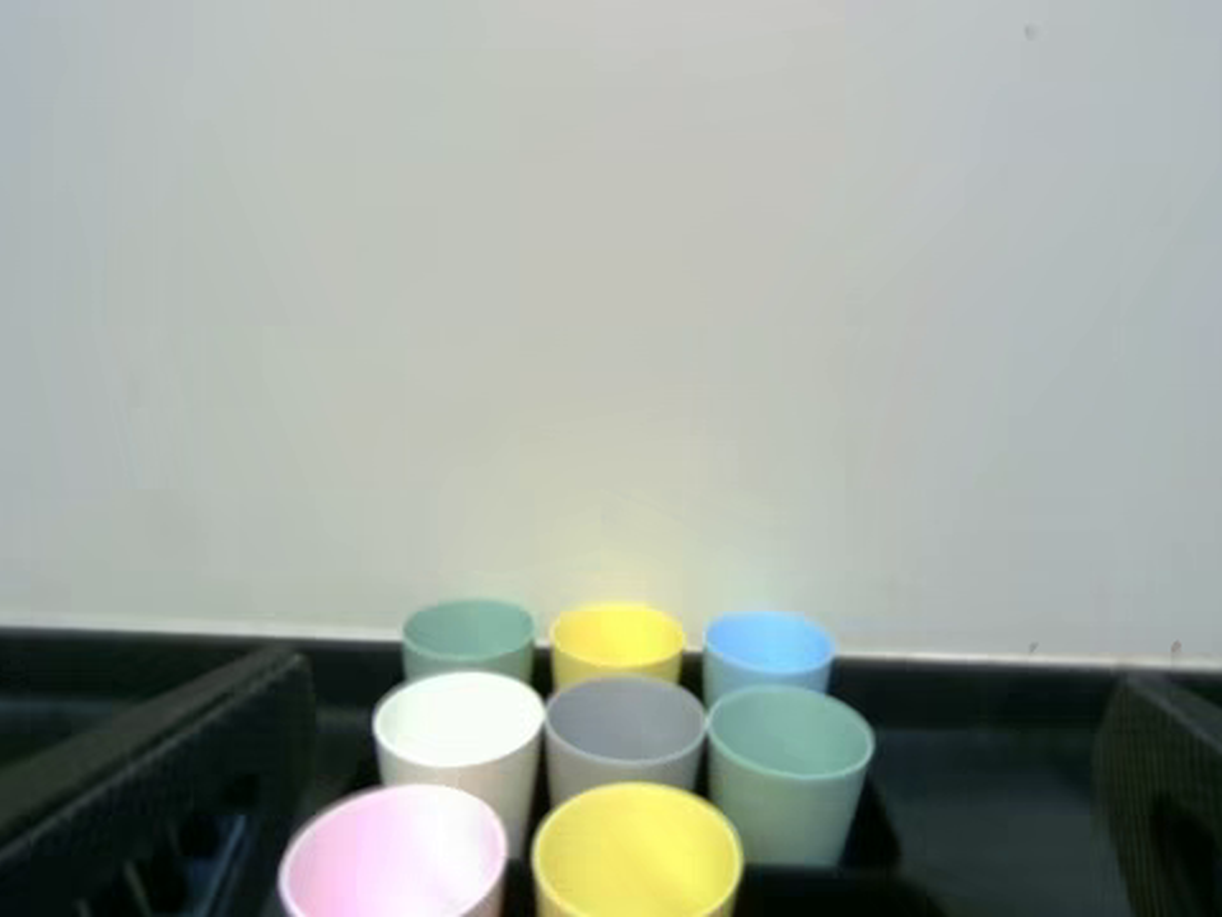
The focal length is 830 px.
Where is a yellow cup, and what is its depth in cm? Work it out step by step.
Pixel: (640, 857)
Edge pixels: (533, 849), (739, 849)
Size in the image = 739 − 533 = 206 px
Real size ≈ 7.9 cm
Depth = focal length × real size ÷ size in the image = 830 × 7.9 ÷ 206 = 31.8 cm
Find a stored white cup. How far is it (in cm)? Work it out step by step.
Pixel: (459, 722)
Edge pixels: (377, 742), (535, 770)
Size in the image = √((535 − 377)² + (770 − 742)²) = 160 px
Real size ≈ 7.4 cm
Depth = focal length × real size ÷ size in the image = 830 × 7.4 ÷ 160 = 38.4 cm
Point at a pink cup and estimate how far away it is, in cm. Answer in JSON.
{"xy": [395, 854], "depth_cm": 33.2}
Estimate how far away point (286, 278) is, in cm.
48.2
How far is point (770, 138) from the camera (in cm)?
46.3
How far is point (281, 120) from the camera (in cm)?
45.9
